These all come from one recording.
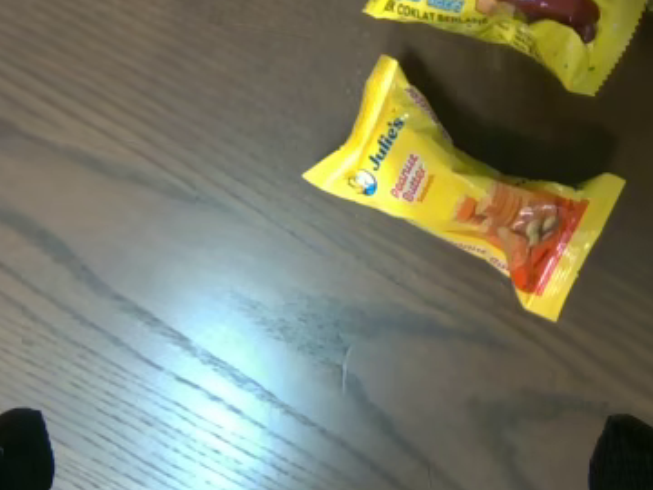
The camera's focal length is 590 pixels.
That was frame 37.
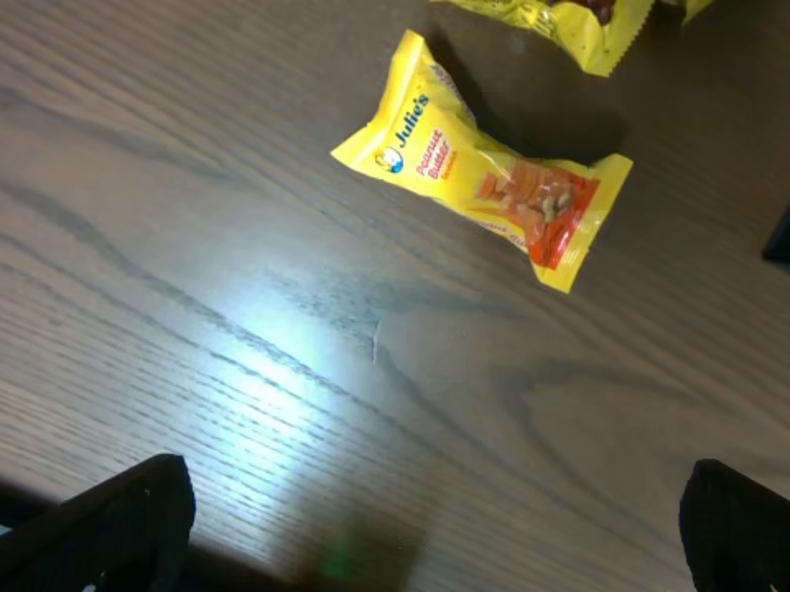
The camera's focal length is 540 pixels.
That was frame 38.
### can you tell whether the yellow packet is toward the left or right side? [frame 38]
right

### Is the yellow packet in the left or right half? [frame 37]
right

